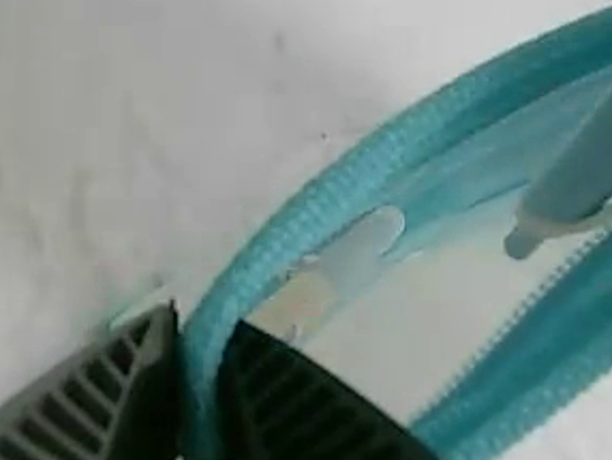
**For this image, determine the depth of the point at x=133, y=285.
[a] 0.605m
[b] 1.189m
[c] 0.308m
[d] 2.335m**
c

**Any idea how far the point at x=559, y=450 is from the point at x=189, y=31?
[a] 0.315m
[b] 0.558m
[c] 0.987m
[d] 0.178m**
d

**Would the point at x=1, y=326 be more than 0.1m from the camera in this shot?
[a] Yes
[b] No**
a

